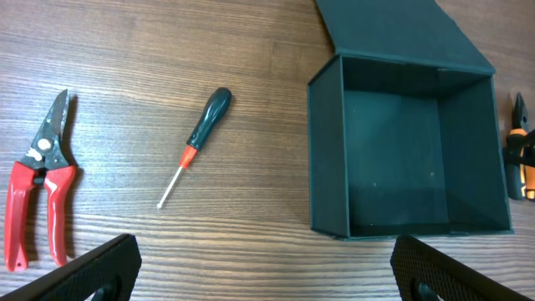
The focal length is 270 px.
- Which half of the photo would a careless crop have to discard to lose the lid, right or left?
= right
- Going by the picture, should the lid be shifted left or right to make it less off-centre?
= left
